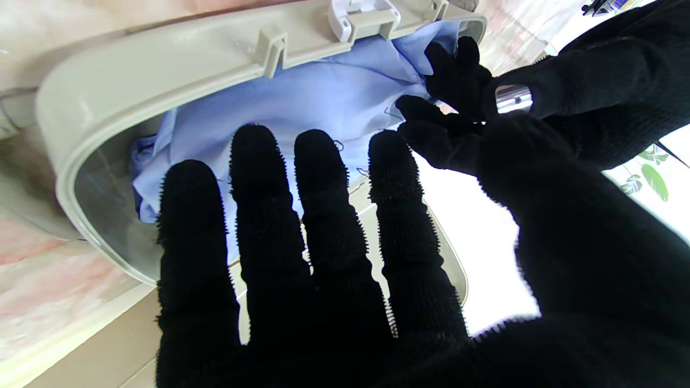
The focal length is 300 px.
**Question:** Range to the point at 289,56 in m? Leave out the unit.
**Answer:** 0.125

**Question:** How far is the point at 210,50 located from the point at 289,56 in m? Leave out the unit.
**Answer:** 0.031

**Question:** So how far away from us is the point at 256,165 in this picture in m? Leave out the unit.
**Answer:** 0.095

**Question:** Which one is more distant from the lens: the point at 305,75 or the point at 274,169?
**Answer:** point at 305,75

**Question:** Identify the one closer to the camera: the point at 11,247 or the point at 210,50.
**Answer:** point at 210,50

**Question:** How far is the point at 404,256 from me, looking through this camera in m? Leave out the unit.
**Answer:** 0.103

